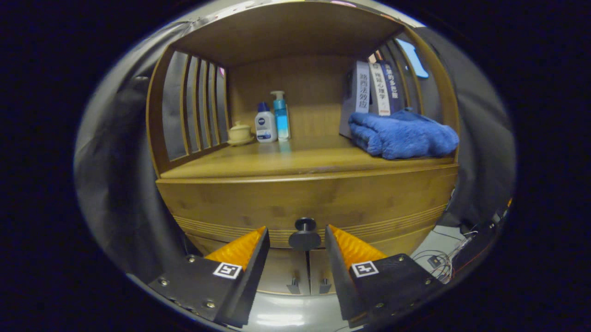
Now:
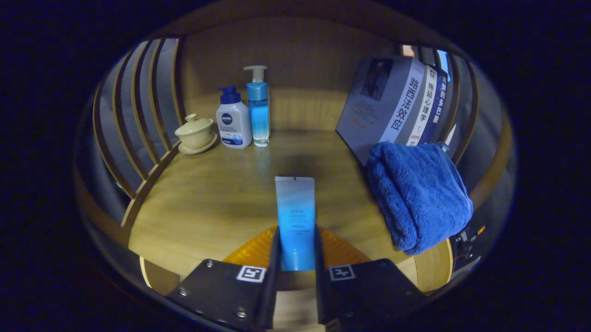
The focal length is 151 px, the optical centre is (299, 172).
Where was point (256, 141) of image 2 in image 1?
[279, 137]
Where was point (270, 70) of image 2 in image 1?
[287, 95]
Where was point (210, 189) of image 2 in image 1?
[246, 151]
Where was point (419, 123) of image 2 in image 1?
[381, 101]
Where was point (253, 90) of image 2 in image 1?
[276, 103]
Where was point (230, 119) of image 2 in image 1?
[263, 121]
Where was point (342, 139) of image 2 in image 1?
[342, 135]
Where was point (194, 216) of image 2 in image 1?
[231, 157]
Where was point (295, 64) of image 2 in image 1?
[302, 90]
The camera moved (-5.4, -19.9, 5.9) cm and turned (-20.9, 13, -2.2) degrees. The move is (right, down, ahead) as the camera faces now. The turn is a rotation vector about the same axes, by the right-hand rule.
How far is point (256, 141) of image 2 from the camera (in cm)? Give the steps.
Same point in image 1: (279, 137)
Lens distortion: too large to triangulate
Estimated depth: about 28.9 cm
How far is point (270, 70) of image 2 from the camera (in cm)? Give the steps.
Same point in image 1: (287, 95)
Lens distortion: too large to triangulate
Estimated depth: about 24.1 cm
